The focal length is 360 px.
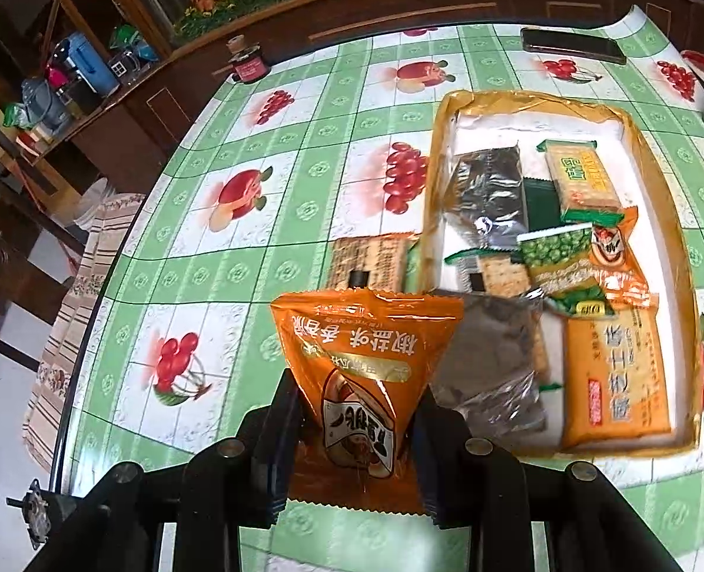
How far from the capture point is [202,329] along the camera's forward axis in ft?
0.99

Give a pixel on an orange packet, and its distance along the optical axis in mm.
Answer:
(615, 382), 166 mm

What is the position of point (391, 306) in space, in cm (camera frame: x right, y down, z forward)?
(1.1, 0.6, 10.4)

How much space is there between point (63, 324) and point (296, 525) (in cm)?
85.0

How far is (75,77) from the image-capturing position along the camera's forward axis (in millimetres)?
1041

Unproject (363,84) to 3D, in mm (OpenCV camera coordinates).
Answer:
(16, -269, 432)

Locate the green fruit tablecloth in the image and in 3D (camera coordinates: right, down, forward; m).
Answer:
[282, 187], at (-0.073, -0.102, 0.364)

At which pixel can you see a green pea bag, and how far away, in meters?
(563,254), 0.199 meters

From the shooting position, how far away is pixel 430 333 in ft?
0.33

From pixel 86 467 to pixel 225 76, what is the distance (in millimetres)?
1369

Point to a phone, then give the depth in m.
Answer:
(570, 45), 0.361 m

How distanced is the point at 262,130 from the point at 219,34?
0.96 meters

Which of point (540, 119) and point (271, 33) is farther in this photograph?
point (271, 33)

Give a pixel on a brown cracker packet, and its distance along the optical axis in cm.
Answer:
[371,260], 26.1 cm

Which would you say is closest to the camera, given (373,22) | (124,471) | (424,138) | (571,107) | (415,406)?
(124,471)

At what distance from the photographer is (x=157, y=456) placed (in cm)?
25.1

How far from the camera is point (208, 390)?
26.8 centimetres

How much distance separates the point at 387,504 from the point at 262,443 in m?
0.04

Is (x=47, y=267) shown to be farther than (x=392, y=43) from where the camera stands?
Yes

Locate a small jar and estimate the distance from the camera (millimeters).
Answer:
(247, 63), 521 millimeters

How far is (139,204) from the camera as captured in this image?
0.78 m

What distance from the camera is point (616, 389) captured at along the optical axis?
164 mm

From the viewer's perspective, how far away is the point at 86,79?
103.7cm
